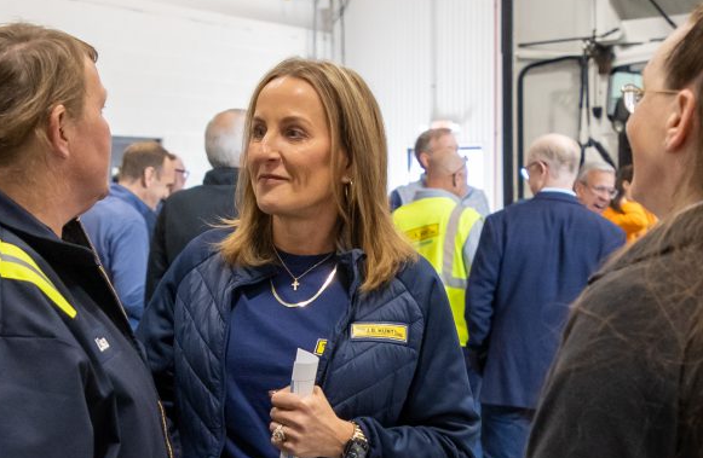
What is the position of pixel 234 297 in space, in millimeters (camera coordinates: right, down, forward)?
(-208, 122, 2150)

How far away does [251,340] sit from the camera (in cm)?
211

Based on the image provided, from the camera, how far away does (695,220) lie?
135cm

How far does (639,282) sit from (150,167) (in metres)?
5.57

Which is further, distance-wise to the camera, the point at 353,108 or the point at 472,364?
the point at 472,364

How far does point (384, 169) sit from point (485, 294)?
9.84 ft

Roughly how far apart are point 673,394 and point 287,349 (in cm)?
94

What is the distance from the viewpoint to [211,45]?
1398 centimetres

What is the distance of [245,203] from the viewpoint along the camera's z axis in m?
2.26

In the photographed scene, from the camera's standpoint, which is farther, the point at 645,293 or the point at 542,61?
the point at 542,61

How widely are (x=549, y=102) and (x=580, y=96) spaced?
0.64 ft

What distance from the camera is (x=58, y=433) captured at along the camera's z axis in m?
1.50

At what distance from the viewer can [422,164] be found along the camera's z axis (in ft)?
19.9

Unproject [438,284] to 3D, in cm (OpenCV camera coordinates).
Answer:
(16, 10, 220)

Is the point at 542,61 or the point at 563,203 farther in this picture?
the point at 542,61

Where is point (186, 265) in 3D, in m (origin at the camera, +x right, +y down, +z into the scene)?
(-0.30, 0.07, 2.25)

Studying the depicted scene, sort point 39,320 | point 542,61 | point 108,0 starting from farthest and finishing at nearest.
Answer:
point 108,0, point 542,61, point 39,320

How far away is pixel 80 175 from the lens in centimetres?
178

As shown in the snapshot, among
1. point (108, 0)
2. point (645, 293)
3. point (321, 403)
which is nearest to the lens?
point (645, 293)

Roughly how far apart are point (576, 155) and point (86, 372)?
391cm

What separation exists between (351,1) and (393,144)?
205 cm

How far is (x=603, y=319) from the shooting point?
1302 mm

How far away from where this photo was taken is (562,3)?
7914 mm
